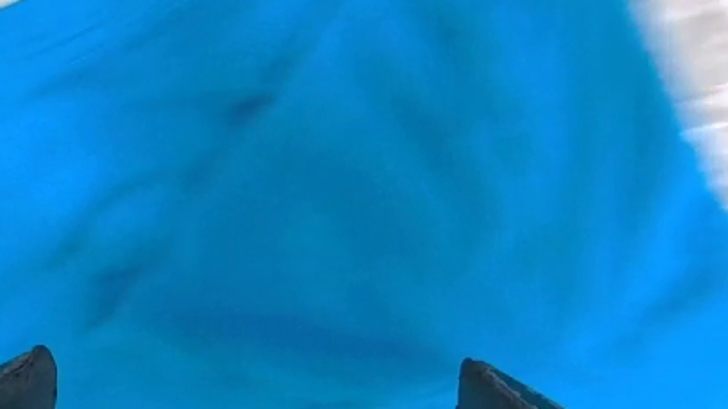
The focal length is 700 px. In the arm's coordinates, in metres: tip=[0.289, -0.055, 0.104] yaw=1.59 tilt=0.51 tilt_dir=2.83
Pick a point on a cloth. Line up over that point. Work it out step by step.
Cloth: at (339, 137)
Where the gripper would land: (218, 230)
Gap right in the image ≈ 0.041 m
Gap up in the image ≈ 0.030 m
Image right, in the arm's axes = (cos(yaw), sin(yaw)) = (cos(1.59), sin(1.59)) = (-0.019, 1.000)
Image up, in the arm's axes = (-sin(yaw), cos(yaw)) = (-1.000, -0.019)
Move = gap right · image right + gap up · image up = 0.041 · (-0.019, 1.000) + 0.030 · (-1.000, -0.019) = (-0.031, 0.040) m
Goal = tip + move = (0.289, -0.055) + (-0.031, 0.040) = (0.258, -0.015) m
Length of the move = √((-0.031)² + 0.040²) = 0.051 m
Lined up already (within 0.02 m)? 0.051 ≥ 0.02, so no
